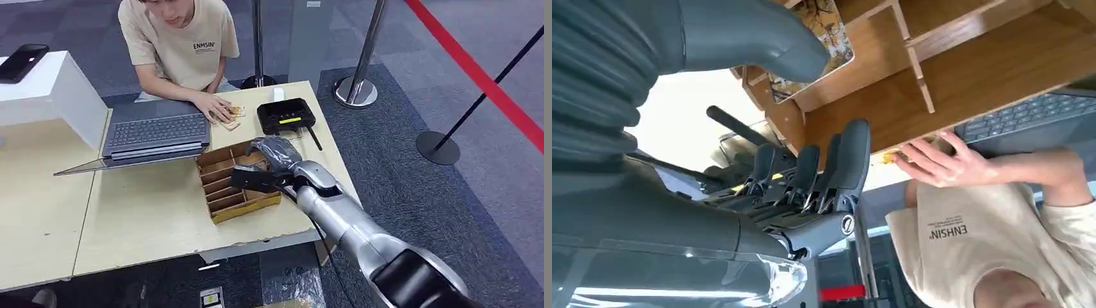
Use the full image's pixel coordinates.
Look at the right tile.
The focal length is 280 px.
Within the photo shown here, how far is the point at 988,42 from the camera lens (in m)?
0.19

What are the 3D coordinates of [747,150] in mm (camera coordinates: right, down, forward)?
(-117, -8, 416)

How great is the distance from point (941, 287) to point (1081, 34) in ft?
2.07

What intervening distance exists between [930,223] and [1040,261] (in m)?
0.24

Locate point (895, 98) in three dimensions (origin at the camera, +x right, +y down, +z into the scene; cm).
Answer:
(5.3, -4.4, 20.9)

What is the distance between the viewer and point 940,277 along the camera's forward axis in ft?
2.17

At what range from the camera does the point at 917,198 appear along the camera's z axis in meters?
0.79

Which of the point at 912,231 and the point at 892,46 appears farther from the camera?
the point at 912,231

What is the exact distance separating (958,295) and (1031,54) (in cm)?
61.0

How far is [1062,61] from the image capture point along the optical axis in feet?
0.53

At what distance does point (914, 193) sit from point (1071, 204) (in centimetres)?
35.8

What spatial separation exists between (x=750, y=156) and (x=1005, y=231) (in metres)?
0.60

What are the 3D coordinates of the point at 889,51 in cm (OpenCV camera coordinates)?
(4.8, -7.7, 20.6)

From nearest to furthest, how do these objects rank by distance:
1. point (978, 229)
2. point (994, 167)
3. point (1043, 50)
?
point (1043, 50) → point (994, 167) → point (978, 229)

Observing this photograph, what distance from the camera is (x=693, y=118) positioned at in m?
0.36

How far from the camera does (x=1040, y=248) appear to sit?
59.2 cm

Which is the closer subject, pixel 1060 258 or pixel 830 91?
pixel 830 91

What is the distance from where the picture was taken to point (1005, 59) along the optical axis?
7.07 inches

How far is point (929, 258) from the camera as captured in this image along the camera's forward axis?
695 mm

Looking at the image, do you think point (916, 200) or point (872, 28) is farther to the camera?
point (916, 200)

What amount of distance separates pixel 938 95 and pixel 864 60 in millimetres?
61

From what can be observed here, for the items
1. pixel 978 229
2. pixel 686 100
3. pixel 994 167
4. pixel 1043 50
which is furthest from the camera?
pixel 978 229

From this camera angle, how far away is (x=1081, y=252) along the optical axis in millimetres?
548
